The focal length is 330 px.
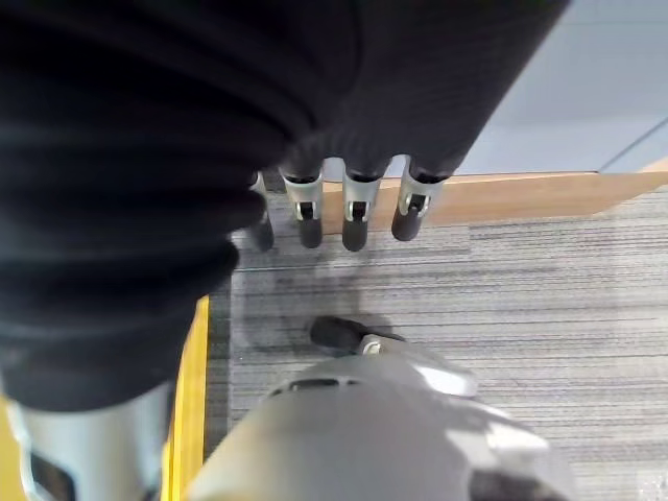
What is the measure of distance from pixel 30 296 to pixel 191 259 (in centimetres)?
2.5

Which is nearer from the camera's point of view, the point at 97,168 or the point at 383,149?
the point at 97,168

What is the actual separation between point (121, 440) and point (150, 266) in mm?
37

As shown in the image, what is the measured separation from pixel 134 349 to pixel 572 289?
26.49 inches

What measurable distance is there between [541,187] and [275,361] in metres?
0.470

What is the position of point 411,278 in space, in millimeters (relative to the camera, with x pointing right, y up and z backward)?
(163, -20, -577)

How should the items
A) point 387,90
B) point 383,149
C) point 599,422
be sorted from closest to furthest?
1. point 387,90
2. point 383,149
3. point 599,422

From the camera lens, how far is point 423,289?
57.3 centimetres

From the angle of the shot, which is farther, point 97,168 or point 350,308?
point 350,308

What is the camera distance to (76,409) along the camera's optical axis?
6.1 centimetres

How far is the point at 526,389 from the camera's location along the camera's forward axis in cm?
54.5

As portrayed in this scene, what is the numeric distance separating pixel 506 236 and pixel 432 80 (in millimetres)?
580

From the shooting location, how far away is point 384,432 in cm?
15.0

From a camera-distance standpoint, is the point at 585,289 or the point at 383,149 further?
the point at 585,289

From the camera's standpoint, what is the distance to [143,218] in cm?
5.8

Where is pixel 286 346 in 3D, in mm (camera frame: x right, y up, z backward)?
(-55, -139, -583)

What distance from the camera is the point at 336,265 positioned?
591 millimetres

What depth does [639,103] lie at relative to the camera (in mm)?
249

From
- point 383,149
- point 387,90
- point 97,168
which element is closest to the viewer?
point 97,168

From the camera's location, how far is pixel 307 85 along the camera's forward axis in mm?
66

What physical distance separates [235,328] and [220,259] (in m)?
0.549

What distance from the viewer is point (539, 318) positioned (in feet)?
1.820

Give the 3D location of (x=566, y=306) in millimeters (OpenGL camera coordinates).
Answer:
(411, -65, -554)
